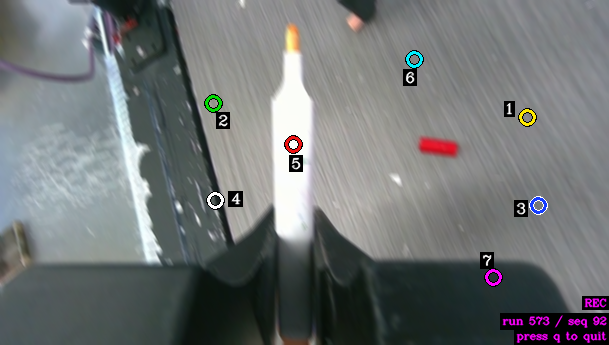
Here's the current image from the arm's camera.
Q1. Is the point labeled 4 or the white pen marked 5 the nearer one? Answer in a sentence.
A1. In this photo, of the point labeled 4 and the white pen marked 5, the one closer to the camera is the white pen marked 5.

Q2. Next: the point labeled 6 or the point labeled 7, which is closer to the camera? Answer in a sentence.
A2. Looking at the point labeled 6 and the point labeled 7, the camera sits closer to the point labeled 7.

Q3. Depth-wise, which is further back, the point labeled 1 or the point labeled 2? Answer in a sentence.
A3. For the point labeled 1 versus the point labeled 2, the deeper object is the point labeled 2.

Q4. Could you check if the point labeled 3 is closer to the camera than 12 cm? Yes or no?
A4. No

